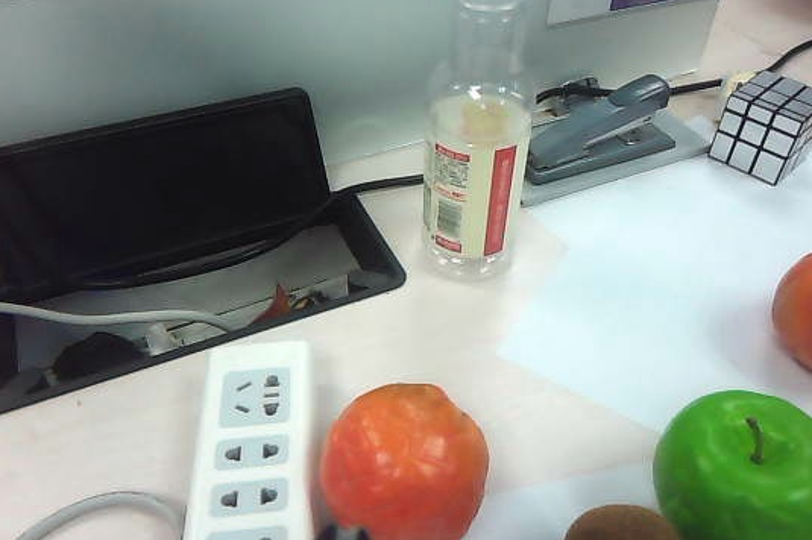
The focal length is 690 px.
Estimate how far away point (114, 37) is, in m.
0.424
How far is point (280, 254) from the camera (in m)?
0.490
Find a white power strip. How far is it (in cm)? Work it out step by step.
Position in the image: (249, 531)
Endpoints: (192, 478), (308, 492)
Size in the image = √((308 − 192)² + (492 − 478)²) = 117 px
Physical size ≈ 5.4 cm
Depth = focal length × physical size / size in the image = 690 × 5.4 / 117 = 31.8 cm
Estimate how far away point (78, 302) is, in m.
0.451
